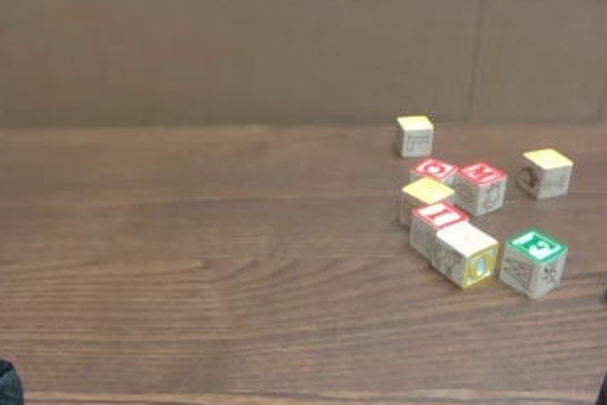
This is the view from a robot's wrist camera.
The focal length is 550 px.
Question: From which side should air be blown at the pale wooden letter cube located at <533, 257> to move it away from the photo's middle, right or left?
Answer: left

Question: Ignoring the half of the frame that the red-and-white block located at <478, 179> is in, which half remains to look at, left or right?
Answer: left

